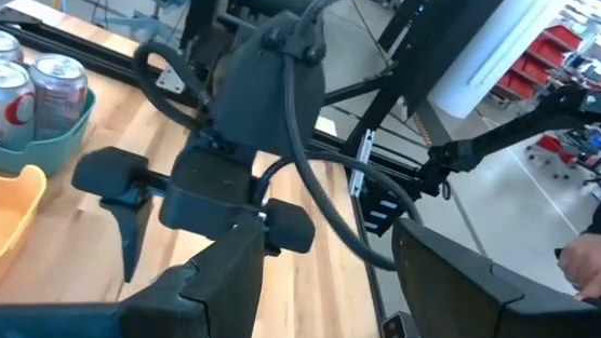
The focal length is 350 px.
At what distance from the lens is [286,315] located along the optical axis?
0.476m

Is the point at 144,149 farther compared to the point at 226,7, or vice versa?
the point at 144,149

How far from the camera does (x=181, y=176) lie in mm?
220

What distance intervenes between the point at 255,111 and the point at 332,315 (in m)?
0.407

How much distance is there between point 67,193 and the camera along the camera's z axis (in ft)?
1.506

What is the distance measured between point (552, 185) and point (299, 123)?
5.427 meters

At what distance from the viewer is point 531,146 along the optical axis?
5.022m

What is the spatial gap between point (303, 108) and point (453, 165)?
747mm

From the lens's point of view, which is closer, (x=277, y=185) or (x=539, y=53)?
(x=277, y=185)

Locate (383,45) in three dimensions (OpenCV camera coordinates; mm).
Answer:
(1229, -1834, 5223)

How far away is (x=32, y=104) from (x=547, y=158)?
612.6 cm

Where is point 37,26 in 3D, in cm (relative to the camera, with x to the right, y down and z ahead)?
(-50.6, -27.4, 66.4)

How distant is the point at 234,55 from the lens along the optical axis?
0.616 ft

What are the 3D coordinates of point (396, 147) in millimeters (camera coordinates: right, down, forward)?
(848, -191, 3121)

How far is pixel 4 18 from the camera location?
634 millimetres

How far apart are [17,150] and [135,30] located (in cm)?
231.0

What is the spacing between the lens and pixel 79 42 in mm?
691

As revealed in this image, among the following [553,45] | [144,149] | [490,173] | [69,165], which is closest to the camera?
[69,165]

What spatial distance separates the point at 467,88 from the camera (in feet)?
14.048

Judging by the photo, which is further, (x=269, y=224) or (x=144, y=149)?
(x=144, y=149)

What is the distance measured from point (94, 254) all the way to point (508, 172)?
14.929 feet

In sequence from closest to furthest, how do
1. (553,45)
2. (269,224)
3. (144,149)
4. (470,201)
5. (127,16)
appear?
1. (269,224)
2. (144,149)
3. (127,16)
4. (470,201)
5. (553,45)

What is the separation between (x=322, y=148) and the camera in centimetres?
82.3
